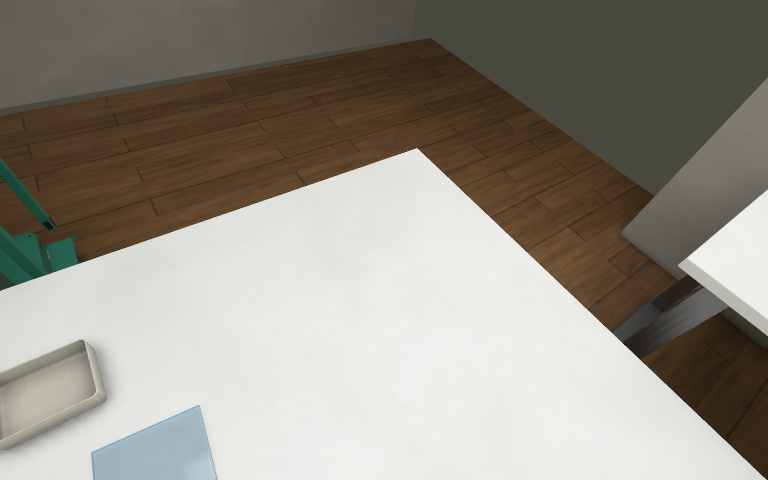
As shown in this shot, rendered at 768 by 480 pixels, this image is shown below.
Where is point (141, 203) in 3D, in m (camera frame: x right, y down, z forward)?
(-1.243, -0.187, 1.946)

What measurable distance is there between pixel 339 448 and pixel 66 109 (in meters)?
2.731

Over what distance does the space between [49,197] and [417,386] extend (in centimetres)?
211.3

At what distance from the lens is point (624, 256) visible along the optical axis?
2.157 meters

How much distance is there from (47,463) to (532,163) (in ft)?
8.786

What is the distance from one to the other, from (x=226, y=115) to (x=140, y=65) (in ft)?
2.176

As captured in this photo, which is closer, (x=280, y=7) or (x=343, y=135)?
(x=343, y=135)

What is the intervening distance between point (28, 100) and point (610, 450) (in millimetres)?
3288

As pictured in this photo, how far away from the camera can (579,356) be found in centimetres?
91.7

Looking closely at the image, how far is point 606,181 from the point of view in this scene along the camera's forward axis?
8.474ft

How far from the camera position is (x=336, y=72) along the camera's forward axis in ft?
9.934

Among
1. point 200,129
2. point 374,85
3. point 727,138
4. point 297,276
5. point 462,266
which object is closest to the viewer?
point 297,276

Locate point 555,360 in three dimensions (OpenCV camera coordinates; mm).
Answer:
(407, 286, 902)

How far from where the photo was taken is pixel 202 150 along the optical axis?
2.255 m

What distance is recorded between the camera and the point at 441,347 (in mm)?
885

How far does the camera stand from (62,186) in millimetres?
1949

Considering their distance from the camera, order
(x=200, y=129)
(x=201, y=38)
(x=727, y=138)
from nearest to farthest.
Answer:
(x=727, y=138), (x=200, y=129), (x=201, y=38)

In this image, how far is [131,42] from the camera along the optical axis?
2.393 m

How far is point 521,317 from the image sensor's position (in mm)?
965

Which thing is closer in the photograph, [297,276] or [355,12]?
[297,276]

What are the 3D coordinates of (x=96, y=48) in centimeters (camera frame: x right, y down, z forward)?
(-175.1, -116.6, 231.3)

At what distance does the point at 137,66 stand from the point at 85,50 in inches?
10.85

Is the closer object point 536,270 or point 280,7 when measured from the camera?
point 536,270
